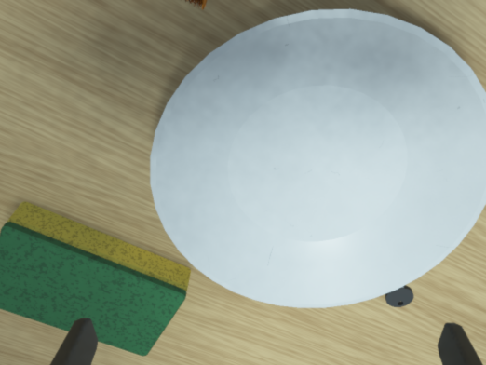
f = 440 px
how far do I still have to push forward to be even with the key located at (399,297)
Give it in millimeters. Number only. 140
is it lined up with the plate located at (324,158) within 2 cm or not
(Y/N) N
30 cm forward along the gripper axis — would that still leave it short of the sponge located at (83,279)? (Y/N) N
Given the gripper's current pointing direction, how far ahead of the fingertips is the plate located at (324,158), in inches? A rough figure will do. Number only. 5
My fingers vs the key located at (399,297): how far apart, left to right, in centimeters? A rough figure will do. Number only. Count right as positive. +9
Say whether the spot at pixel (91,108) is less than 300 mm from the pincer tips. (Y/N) Y
